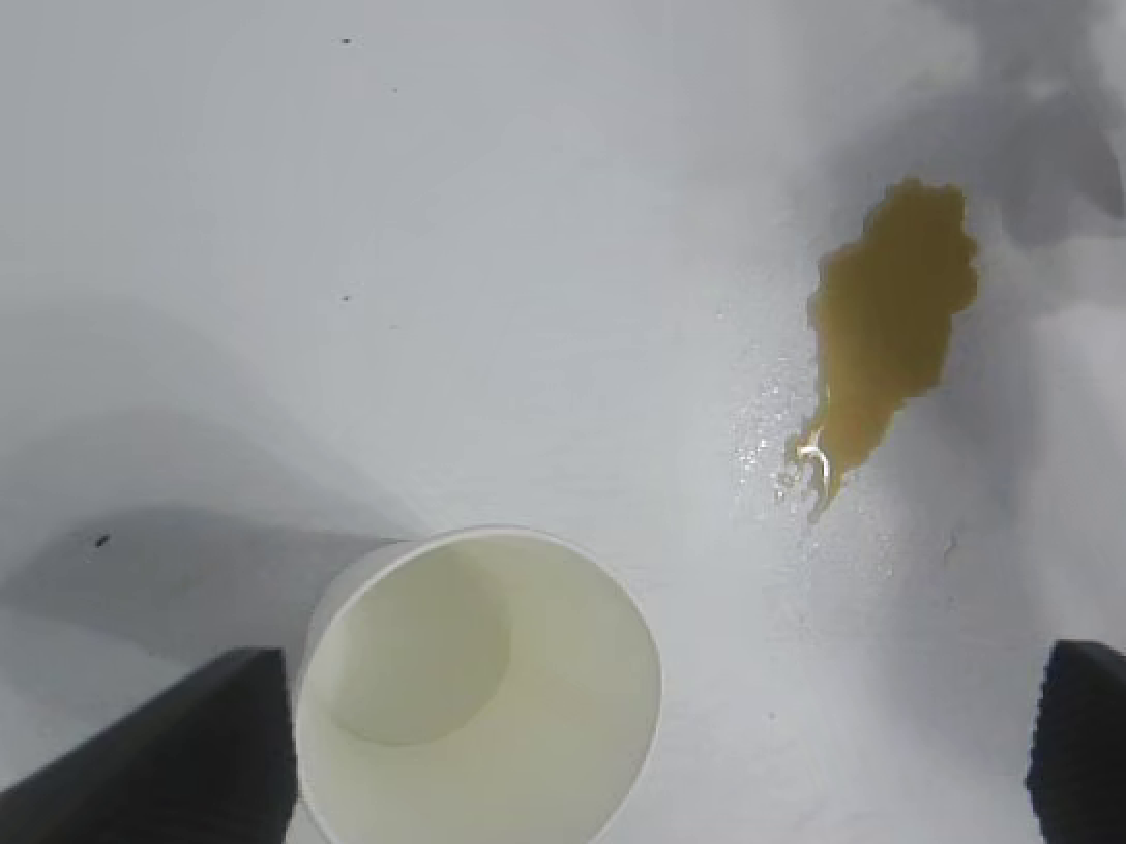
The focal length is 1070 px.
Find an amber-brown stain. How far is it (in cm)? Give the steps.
Location: (895, 288)
Edge pixels: (814, 468), (939, 188)
Span in pixels = sqrt((939 - 814)^2 + (468 - 188)^2) = 307 px
Real span ≈ 9.9 cm
Depth = focal length * real span / span in pixels = 1070 * 9.9 / 307 = 34.5 cm
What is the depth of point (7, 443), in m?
0.232
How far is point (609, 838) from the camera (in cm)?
29.7
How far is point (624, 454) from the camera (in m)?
0.297
